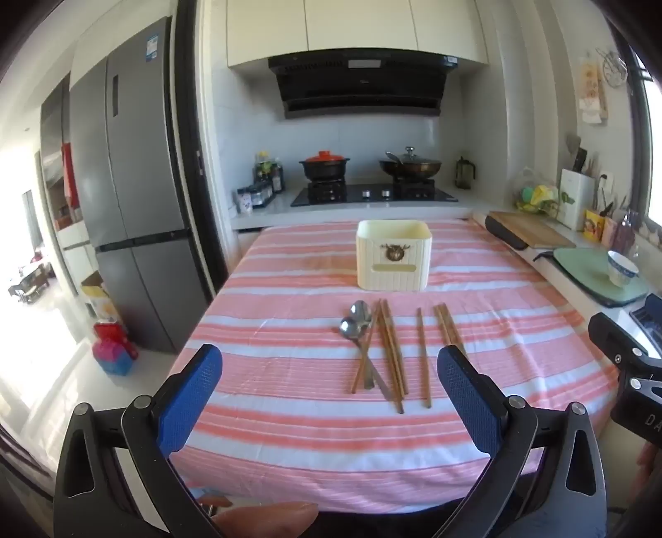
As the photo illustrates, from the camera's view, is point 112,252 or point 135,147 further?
point 112,252

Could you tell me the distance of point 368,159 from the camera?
140.4 cm

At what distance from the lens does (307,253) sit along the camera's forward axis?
2.490 ft

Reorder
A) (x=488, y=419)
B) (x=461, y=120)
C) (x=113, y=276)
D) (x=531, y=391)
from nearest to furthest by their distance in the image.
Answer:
1. (x=488, y=419)
2. (x=531, y=391)
3. (x=113, y=276)
4. (x=461, y=120)

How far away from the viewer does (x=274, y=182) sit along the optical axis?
1361mm

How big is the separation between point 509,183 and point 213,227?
4.398ft

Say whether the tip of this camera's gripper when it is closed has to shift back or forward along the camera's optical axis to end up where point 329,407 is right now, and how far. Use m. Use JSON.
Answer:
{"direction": "forward", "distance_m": 0.190}

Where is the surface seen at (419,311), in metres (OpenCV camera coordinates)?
(0.183, 0.075, 0.489)

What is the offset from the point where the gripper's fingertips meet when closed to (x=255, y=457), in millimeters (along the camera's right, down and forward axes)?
(-92, 196, 121)

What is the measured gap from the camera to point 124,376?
46.95 inches

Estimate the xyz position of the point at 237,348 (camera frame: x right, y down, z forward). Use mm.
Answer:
(-166, 136, 432)

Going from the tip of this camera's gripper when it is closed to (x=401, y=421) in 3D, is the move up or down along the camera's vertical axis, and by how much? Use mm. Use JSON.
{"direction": "down", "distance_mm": 160}

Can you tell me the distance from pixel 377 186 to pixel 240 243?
776 mm

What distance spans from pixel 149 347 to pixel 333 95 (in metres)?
1.935

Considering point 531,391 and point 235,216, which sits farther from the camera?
point 235,216

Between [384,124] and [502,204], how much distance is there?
80.0 centimetres

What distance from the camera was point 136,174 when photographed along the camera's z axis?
844 millimetres

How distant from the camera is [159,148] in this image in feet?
2.608

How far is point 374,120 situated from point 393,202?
656 millimetres

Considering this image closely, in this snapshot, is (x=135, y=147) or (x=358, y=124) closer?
(x=135, y=147)

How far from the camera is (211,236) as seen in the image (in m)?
0.970

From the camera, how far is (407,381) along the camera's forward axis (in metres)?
0.346

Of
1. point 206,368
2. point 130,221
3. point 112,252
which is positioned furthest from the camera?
point 112,252

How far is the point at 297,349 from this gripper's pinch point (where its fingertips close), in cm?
31.7

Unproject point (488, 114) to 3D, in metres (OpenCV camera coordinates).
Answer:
(0.816, -0.815, 0.926)

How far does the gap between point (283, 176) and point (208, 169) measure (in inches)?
25.42

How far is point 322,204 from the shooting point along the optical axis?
1064 millimetres
